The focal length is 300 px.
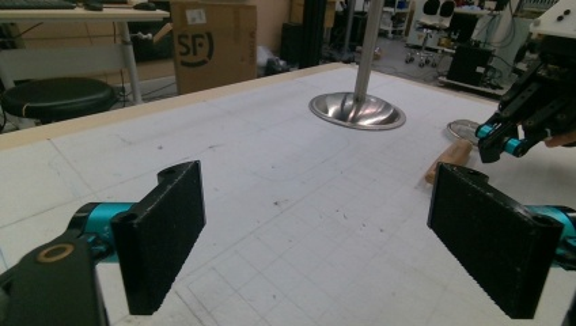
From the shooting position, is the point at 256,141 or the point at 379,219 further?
the point at 256,141

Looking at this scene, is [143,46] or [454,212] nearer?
[454,212]

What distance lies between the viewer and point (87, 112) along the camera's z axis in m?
0.950

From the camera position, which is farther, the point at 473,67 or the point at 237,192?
the point at 473,67

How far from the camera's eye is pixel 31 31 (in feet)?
5.104

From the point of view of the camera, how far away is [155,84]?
2.357 m

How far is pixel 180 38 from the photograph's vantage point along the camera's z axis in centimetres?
170.1

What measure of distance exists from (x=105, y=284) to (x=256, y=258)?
9.2cm

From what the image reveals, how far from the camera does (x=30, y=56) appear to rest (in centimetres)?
143.2

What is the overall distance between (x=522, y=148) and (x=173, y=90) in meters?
2.340

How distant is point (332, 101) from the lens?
1.535ft

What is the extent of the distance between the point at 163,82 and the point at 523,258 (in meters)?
2.665

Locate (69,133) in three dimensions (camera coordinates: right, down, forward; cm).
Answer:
(-25.0, -3.2, 33.6)

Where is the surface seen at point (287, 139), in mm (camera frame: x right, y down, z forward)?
(1, -27, 360)

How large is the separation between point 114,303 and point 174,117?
10.61 inches

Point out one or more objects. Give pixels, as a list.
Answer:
- handle (448, 159)

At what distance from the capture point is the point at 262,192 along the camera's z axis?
265mm

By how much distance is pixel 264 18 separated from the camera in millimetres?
2980
